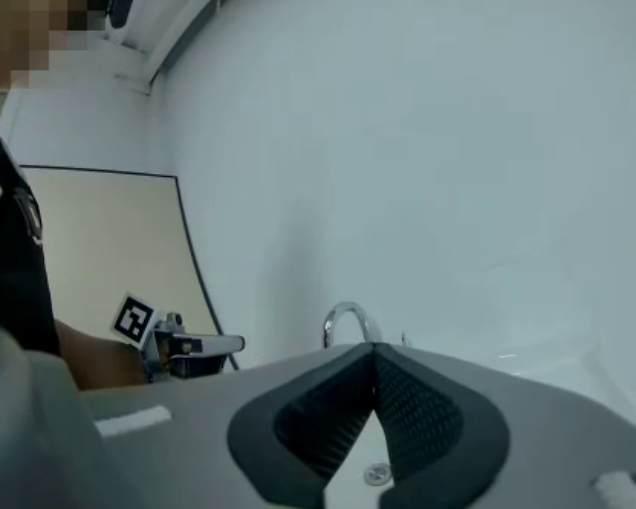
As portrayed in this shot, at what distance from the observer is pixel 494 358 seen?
0.421 meters

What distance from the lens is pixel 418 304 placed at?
0.524 metres

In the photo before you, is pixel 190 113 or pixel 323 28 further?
pixel 190 113

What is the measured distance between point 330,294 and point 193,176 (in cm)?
95.2

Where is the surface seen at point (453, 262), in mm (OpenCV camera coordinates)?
(301, 23, 460)

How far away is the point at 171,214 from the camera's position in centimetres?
114.8

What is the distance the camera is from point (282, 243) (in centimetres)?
77.2

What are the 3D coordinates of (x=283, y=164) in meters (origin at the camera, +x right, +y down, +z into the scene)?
(-0.120, -0.290, 0.732)

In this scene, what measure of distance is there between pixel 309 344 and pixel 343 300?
22.5 cm

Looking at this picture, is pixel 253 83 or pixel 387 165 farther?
pixel 253 83

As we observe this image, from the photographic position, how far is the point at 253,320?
930 millimetres

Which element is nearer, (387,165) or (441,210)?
(441,210)

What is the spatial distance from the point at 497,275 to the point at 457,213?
0.169 meters

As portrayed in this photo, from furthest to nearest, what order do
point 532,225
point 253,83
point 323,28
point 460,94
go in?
point 253,83
point 323,28
point 460,94
point 532,225

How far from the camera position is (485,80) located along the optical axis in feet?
1.135

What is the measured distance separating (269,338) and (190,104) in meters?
1.314

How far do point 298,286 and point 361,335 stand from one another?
250 millimetres

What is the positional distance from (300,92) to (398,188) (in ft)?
1.574

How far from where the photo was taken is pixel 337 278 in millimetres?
657

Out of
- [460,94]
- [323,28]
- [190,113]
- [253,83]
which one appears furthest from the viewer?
[190,113]

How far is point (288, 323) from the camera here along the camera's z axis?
2.645ft

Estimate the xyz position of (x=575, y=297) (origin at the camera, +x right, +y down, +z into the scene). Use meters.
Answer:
(0.531, 0.112, 0.296)

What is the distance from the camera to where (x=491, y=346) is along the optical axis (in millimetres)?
424
